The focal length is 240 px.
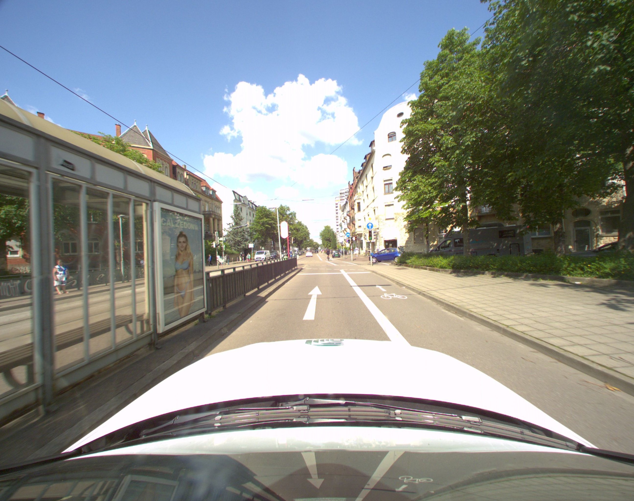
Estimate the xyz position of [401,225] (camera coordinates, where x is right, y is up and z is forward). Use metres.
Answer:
(10.71, 3.06, 31.62)

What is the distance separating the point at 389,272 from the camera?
13.6m

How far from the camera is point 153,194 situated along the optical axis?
11.2ft

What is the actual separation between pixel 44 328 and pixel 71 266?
1.91 ft

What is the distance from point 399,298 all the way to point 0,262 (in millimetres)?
7281

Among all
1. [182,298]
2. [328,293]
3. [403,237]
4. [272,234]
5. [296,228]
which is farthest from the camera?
[296,228]

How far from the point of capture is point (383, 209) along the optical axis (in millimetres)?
32864

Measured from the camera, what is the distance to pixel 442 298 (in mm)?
6608

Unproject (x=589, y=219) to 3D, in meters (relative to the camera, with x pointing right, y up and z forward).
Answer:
(22.17, 2.43, 19.66)

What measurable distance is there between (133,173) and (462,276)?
36.1 ft

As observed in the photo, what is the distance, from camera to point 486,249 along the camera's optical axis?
1625 centimetres

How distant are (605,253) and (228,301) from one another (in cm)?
1215

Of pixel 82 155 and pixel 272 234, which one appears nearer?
pixel 82 155

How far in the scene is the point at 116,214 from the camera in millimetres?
2820

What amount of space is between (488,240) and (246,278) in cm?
1625

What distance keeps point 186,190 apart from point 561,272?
11.0m

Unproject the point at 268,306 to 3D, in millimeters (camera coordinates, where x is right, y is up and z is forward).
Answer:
(-1425, -1533, 6438)

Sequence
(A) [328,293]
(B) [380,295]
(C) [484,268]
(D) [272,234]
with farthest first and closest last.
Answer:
(D) [272,234]
(C) [484,268]
(A) [328,293]
(B) [380,295]

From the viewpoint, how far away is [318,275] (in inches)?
563

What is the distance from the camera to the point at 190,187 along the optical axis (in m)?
4.88

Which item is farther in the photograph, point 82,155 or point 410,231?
point 410,231

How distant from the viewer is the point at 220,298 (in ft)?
18.1

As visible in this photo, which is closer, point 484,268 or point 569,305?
point 569,305
